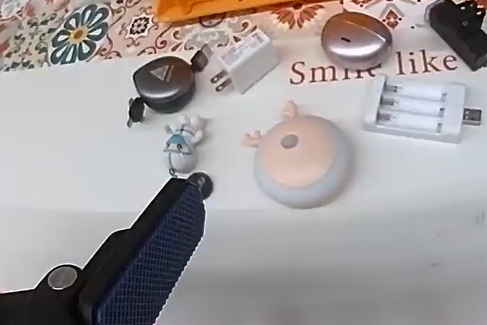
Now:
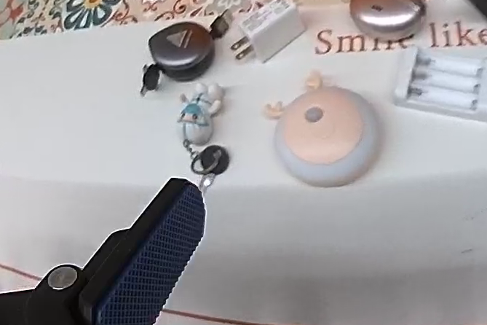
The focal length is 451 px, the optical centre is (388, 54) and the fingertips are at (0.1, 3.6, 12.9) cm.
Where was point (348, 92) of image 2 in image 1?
[321, 120]
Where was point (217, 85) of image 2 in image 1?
[198, 116]
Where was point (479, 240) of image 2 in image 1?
[449, 254]
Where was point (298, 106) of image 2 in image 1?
[275, 133]
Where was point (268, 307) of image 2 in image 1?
[254, 321]
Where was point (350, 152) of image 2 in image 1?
[324, 175]
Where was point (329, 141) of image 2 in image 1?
[305, 166]
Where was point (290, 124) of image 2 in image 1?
[267, 151]
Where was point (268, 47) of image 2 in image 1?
[246, 79]
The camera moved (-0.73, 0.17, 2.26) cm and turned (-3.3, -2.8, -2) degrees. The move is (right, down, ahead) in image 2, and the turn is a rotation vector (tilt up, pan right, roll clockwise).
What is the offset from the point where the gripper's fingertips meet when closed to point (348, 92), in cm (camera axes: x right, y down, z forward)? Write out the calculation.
Same point in image 1: (321, 120)
Lens distortion: small
With the camera's turn undone = (321, 120) rotated by (3.3, 2.8, 2) degrees = (342, 91)
Parallax in x = 342 - 348 = -6 px, too small to triangulate
Estimated depth ~ 30.9 cm
Right of the camera = (x - centre x) * depth / focal length = (348 - 388) * 30.9 / 451 = -2.7 cm
Down from the camera = (y - centre y) * depth / focal length = (92 - 54) * 30.9 / 451 = 2.6 cm
Offset = (right, down, depth) - fingertips = (-2.7, 2.6, 30.9) - (0.1, 3.6, 12.9) = (-2.8, -1.0, 18.0) cm
Would closing now pinch that exact spot? no
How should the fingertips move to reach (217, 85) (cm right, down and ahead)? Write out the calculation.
Same point in image 1: (198, 116)
Lens distortion: too large to triangulate
Estimated depth ~ 33.7 cm
Right of the camera ~ -13.5 cm
Down from the camera ~ 2.5 cm
Offset = (right, down, depth) - fingertips = (-13.5, 2.5, 33.7) - (0.1, 3.6, 12.9) = (-13.6, -1.1, 20.8) cm
Would closing now pinch that exact spot? no
